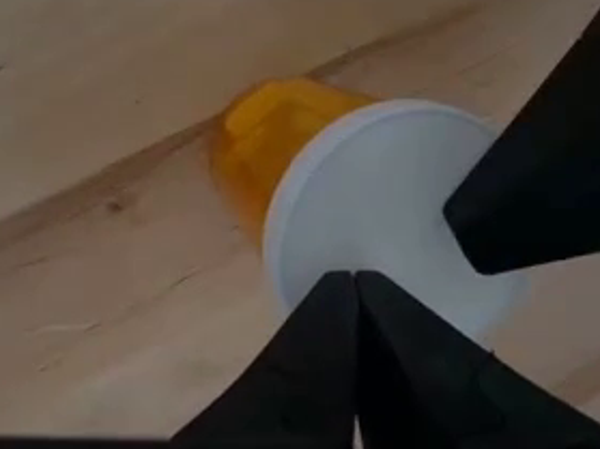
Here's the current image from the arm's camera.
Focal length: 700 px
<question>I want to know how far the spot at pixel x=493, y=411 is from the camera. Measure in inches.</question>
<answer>Depth: 2.6 in.</answer>
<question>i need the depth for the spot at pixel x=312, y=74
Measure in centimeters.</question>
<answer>16.6 cm from the camera.</answer>
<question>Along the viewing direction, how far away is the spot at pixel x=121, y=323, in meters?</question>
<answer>It's 0.171 m away.</answer>
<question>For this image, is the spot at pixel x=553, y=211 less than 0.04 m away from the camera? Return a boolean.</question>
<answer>False</answer>
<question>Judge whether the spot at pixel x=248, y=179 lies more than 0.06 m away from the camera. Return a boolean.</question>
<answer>True</answer>
